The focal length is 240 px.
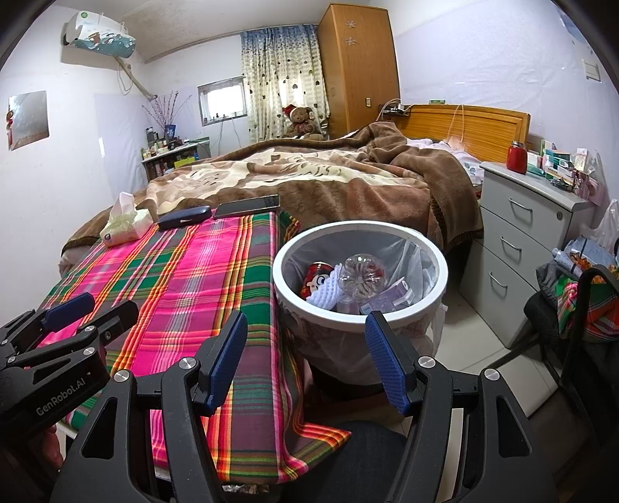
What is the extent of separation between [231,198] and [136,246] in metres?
0.340

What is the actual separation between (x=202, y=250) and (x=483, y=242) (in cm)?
89.1

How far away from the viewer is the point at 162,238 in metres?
0.470

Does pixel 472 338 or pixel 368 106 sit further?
pixel 368 106

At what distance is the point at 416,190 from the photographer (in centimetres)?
72.8

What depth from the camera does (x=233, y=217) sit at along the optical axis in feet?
1.680

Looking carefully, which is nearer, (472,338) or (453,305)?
(472,338)

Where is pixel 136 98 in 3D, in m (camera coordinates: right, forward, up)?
(-1.855, 1.718, 1.774)

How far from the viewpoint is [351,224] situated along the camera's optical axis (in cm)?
40.7

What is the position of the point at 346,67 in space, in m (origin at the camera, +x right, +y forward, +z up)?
(0.372, 1.539, 1.623)

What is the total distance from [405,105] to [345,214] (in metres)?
1.514

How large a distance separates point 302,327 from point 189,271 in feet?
0.663

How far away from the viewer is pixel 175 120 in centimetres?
221.4

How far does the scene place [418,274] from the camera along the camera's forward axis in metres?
0.344

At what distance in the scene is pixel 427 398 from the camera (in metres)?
0.056

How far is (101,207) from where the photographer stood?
55.34 inches

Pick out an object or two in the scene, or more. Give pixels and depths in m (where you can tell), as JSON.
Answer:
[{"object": "white foam net", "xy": [329, 294]}, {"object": "white round trash bin", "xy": [437, 286], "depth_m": 0.243}, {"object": "grey drawer cabinet", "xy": [530, 232]}, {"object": "purple box", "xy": [391, 296], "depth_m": 0.299}, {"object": "red can", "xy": [315, 276], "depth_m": 0.367}, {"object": "black chair", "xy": [580, 317]}]

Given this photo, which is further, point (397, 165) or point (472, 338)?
point (397, 165)
